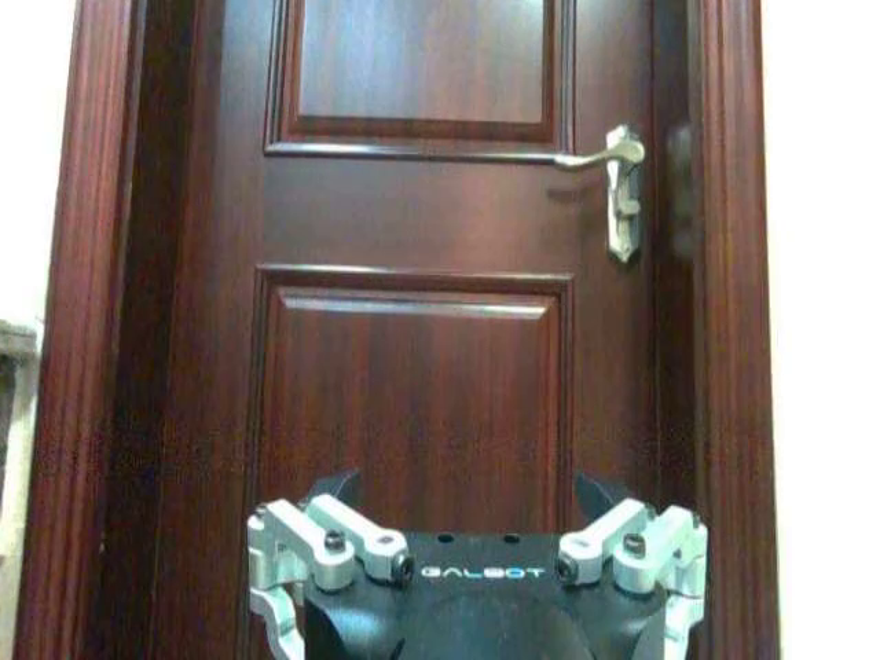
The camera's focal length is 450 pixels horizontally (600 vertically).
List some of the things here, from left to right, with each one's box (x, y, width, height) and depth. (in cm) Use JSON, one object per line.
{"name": "brown wooden door", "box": [153, 0, 504, 659], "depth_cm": 61.2}
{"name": "silver door handle", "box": [554, 125, 91, 138], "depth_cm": 57.0}

